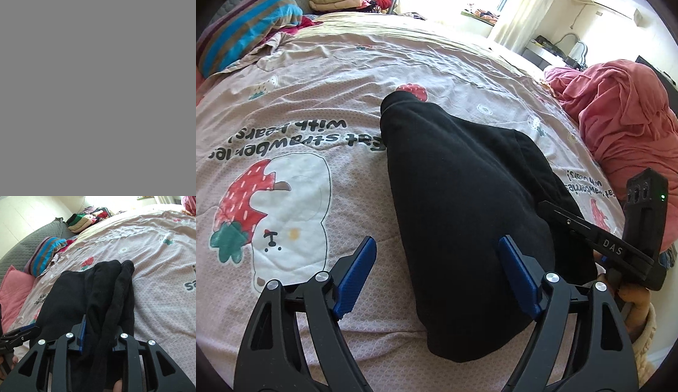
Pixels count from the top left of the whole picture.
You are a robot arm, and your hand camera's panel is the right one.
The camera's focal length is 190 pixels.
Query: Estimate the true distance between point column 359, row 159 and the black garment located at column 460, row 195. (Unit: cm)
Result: Approximately 12.3 centimetres.
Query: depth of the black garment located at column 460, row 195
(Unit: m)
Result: It's about 0.125 metres away.
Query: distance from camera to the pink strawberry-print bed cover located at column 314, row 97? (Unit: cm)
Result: The depth is 20.6 centimetres.
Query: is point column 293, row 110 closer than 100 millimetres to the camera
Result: no
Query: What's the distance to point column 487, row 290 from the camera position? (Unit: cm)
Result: It's 9.6 centimetres away.
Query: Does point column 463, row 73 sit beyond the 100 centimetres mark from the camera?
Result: no
